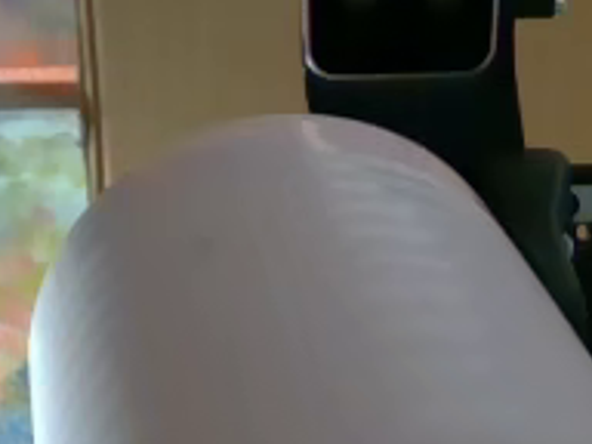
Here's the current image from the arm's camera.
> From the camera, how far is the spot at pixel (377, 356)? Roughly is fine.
approx. 0.09 m
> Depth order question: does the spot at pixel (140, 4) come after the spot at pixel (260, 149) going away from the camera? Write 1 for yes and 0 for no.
1
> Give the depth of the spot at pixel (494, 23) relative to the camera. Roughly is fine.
approx. 0.22 m
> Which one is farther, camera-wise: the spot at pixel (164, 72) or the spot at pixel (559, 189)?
the spot at pixel (164, 72)
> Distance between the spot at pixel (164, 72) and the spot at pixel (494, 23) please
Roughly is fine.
approx. 0.79 m
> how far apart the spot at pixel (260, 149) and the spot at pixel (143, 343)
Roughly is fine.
approx. 0.04 m
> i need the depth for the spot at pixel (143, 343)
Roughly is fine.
approx. 0.10 m
